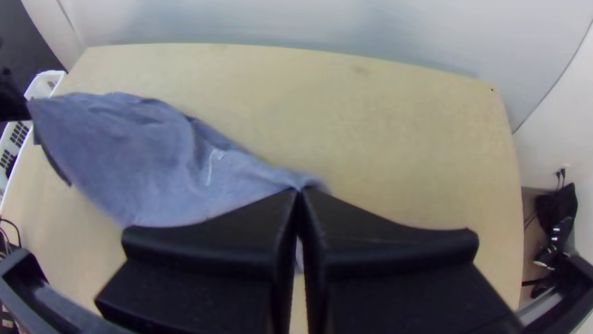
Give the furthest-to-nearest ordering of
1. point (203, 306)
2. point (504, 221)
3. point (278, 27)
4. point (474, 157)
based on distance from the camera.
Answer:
point (278, 27) → point (474, 157) → point (504, 221) → point (203, 306)

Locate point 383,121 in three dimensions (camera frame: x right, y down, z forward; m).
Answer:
(0.140, -0.071, 0.386)

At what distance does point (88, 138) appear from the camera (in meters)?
0.370

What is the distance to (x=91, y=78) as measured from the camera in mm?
512

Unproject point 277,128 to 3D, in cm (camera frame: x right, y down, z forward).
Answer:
(-2.9, -6.0, 39.6)

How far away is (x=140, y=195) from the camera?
345mm

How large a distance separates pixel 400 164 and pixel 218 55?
1.357ft

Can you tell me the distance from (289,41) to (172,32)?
383 mm

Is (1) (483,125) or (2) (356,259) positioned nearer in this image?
(2) (356,259)

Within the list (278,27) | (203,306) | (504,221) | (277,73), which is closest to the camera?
(203,306)

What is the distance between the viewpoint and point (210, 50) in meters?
0.492

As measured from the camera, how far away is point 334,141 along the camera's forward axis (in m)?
0.380

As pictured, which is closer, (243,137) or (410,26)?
(243,137)

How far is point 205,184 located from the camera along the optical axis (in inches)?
13.36

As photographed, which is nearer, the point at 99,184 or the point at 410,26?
the point at 99,184

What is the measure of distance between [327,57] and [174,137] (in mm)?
316

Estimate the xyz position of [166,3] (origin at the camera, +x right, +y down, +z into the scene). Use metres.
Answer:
(-0.376, -0.441, 0.535)

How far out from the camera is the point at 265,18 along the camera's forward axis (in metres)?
0.545

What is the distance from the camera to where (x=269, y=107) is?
0.414 m

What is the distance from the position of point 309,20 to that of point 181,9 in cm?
36.9

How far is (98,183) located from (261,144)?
31.0cm

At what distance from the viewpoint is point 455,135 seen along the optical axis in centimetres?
36.4

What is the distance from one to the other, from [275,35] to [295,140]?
362 mm
